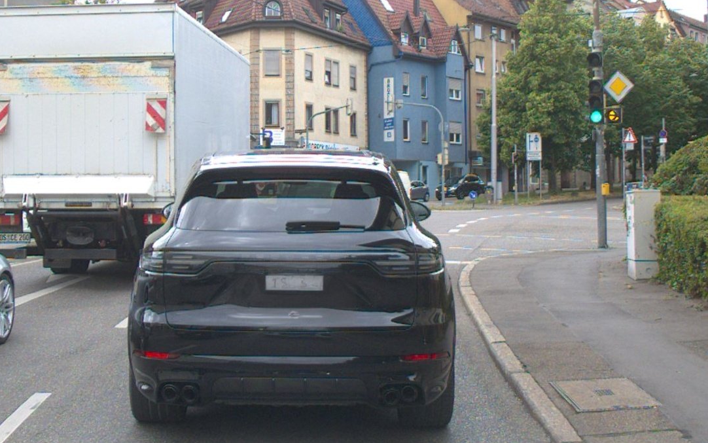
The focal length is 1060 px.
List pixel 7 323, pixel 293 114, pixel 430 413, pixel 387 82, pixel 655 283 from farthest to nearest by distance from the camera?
pixel 387 82 > pixel 293 114 > pixel 655 283 > pixel 7 323 > pixel 430 413

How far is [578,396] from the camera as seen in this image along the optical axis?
7.16 metres

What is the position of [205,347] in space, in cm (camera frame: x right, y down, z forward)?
(-80, 65, 569)

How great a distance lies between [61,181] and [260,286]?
27.0 ft

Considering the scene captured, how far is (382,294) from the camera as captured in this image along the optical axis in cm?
586

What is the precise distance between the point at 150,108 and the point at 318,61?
2348 inches

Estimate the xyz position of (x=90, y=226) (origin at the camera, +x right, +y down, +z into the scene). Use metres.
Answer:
(-3.39, 0.06, 13.43)

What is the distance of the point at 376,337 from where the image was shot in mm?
5743

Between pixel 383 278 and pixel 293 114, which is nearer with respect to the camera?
pixel 383 278

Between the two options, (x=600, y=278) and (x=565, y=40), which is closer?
(x=600, y=278)

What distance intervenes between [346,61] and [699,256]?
6646 centimetres

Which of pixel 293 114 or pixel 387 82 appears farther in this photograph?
pixel 387 82

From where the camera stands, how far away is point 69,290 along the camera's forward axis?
1346cm

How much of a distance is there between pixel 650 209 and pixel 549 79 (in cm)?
5429

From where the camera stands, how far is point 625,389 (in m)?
7.31

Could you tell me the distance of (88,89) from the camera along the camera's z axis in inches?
519

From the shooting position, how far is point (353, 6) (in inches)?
3130

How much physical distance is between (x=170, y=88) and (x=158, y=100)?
1.06 feet

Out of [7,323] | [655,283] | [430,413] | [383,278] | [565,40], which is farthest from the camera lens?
[565,40]

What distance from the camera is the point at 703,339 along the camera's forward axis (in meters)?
8.94

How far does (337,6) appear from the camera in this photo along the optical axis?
74278mm

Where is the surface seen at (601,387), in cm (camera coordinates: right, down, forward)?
(166, 107, 732)

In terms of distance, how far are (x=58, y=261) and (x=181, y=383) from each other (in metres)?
9.76
